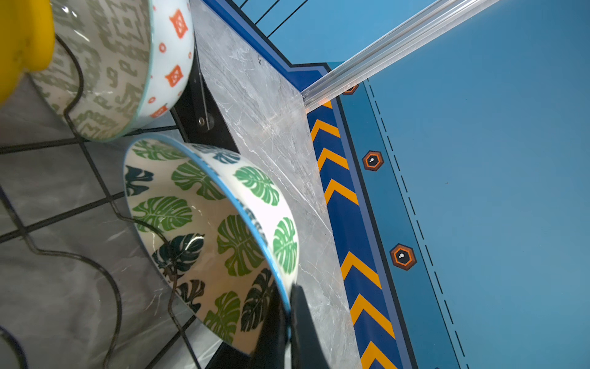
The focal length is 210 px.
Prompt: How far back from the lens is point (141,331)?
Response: 13.7 centimetres

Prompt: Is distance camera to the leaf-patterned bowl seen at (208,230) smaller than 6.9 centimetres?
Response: No

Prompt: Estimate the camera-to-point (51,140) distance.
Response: 12.9 centimetres

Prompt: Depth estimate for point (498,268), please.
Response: 33.7 centimetres

